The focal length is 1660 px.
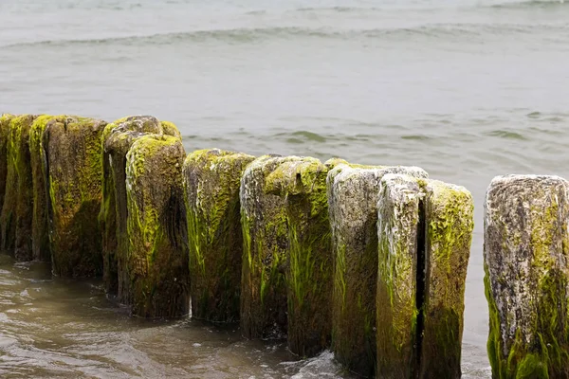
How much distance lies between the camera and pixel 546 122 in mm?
31859

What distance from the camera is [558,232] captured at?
797 centimetres

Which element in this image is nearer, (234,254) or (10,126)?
(234,254)

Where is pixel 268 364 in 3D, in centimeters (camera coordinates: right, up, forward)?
(-10, -114, 1076)

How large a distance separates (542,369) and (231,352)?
11.3ft

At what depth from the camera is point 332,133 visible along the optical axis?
31.9 m

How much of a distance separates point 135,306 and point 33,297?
1615mm

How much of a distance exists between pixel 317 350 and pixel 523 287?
290cm

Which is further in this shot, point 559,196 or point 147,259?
point 147,259

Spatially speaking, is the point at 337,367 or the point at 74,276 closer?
the point at 337,367

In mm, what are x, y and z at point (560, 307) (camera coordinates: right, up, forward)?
(1341, -573, 8039)

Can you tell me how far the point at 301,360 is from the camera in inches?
421

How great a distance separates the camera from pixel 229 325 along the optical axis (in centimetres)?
1218

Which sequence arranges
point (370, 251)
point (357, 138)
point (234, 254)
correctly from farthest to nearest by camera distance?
point (357, 138), point (234, 254), point (370, 251)

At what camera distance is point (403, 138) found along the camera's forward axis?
30687 mm

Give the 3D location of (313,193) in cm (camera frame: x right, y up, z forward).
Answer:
(18, -3, 1029)

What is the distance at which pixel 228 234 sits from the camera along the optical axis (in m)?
11.8

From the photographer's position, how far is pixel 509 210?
7969 mm

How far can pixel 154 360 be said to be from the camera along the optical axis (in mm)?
11094

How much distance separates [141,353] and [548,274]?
4.08 m

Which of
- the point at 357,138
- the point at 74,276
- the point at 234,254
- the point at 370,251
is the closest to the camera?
the point at 370,251

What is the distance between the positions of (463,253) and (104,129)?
5720mm

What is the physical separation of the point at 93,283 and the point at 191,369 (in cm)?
398
